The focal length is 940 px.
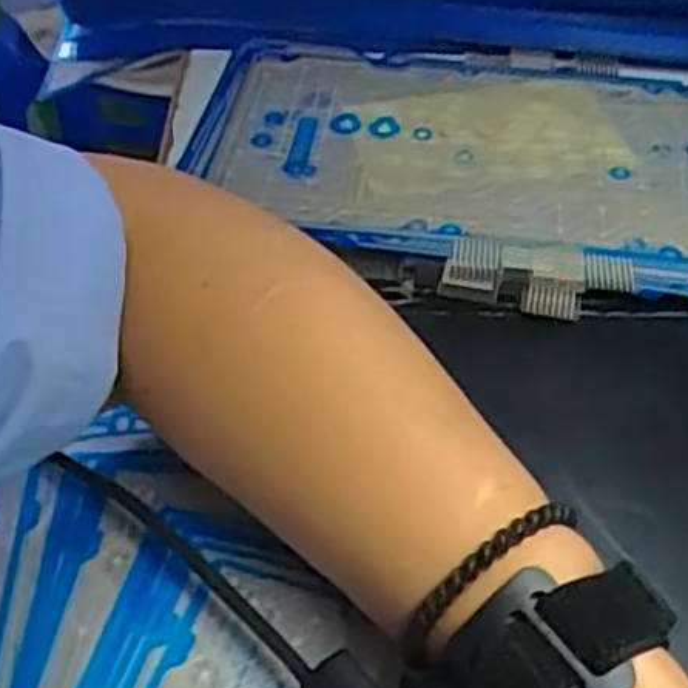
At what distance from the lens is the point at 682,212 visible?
16.28 inches

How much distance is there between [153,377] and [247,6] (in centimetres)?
32.1

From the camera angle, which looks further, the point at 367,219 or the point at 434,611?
the point at 367,219

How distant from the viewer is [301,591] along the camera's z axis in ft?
0.97

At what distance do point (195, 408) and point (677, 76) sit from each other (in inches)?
13.89

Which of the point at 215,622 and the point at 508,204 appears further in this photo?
the point at 508,204

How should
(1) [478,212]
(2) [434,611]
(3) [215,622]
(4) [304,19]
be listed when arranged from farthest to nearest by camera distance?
(4) [304,19] > (1) [478,212] > (3) [215,622] > (2) [434,611]

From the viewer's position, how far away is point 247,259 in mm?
264

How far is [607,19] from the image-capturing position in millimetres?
497

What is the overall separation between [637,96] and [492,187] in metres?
0.11

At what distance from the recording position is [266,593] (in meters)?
0.30

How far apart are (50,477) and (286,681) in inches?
4.46

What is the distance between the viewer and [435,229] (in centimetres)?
40.9

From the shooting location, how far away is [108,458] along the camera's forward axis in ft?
1.11

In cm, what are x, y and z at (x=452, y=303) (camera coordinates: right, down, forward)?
(4.5, -1.7, 38.6)

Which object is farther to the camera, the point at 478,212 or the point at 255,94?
the point at 255,94

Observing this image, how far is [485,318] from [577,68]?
0.20 metres

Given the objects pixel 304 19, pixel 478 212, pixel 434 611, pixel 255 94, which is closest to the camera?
pixel 434 611

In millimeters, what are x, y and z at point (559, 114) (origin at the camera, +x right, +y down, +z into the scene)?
(107, -113, 465)

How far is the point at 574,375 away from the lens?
14.43 inches

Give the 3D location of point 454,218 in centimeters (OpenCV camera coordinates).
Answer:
(4.9, -5.5, 41.4)

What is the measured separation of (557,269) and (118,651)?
8.95 inches

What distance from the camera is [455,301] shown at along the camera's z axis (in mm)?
386
